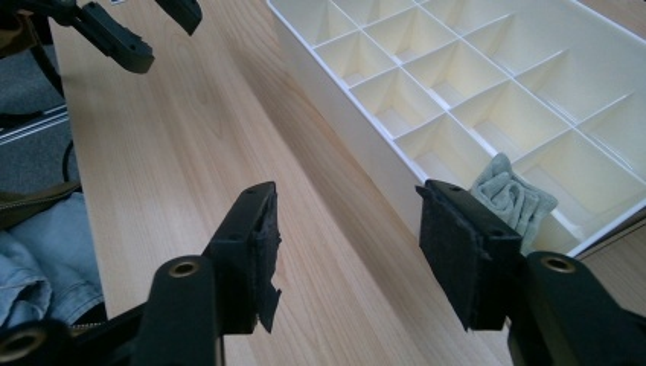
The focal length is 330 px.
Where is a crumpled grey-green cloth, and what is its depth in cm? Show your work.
Location: (511, 199)
Edges: (480, 175), (539, 226)
Size in the image = √((539 - 480)² + (226 - 175)²) = 78 px
True size ≈ 4.4 cm
Depth = focal length × true size / size in the image = 330 × 4.4 / 78 = 18.6 cm
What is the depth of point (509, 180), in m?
0.197
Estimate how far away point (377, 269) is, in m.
0.237
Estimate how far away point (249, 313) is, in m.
0.070
